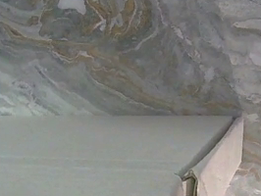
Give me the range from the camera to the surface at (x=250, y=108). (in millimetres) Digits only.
221
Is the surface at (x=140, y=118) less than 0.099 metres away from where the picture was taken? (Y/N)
N
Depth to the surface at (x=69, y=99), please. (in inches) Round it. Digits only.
11
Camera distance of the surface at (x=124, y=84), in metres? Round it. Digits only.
0.25
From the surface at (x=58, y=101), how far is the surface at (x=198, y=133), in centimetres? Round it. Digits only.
13
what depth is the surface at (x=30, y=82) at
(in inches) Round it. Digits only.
11
